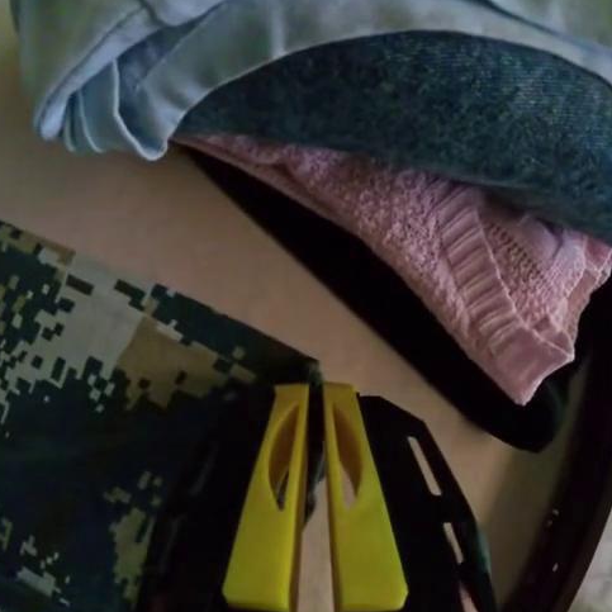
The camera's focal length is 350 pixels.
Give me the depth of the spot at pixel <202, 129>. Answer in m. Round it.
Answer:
0.13m
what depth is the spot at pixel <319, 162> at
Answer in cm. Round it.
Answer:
18cm
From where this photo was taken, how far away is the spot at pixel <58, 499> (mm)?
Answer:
159mm
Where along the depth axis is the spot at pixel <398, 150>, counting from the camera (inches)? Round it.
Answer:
5in
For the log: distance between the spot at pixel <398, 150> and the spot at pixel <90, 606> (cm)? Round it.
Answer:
30cm
